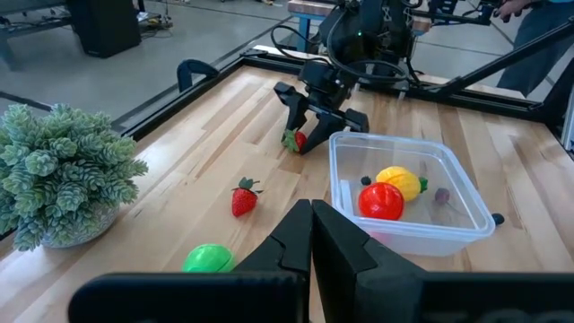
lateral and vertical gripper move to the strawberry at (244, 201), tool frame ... Left by 67 millimetres, down by 113 millimetres.
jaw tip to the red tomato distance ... 257 millimetres.
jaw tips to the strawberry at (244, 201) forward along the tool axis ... 230 millimetres.
